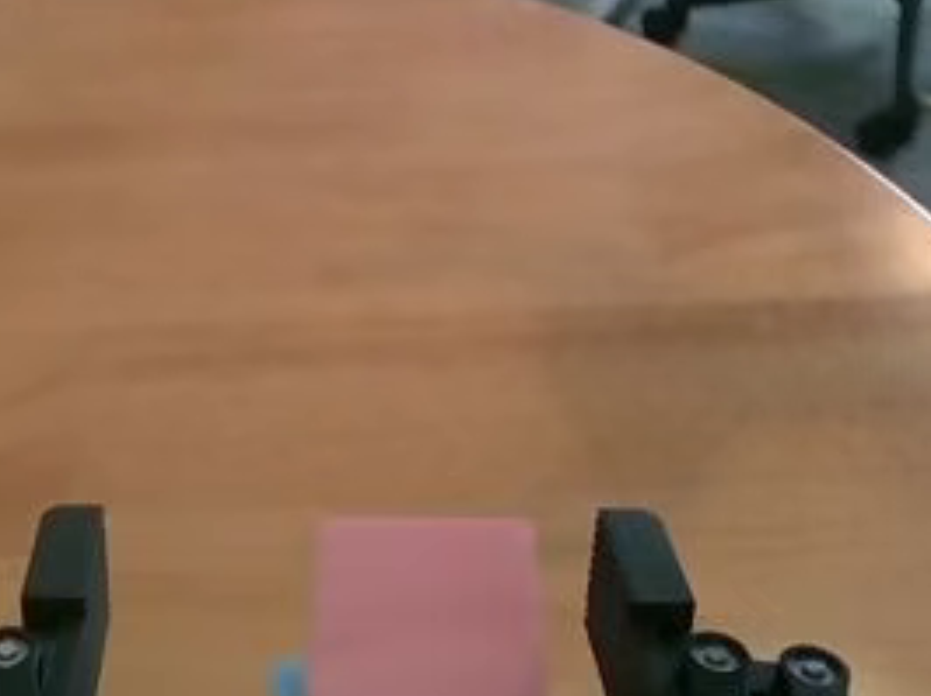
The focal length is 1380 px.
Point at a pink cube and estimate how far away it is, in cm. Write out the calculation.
Pixel: (428, 652)
Edges: (306, 669), (544, 669)
Size in the image = 544 - 306 = 238 px
Real size: about 3.0 cm
Depth = focal length * real size / size in the image = 1380 * 3.0 / 238 = 17.4 cm
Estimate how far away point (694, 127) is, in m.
0.42
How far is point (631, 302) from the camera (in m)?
0.36
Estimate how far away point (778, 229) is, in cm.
37.5
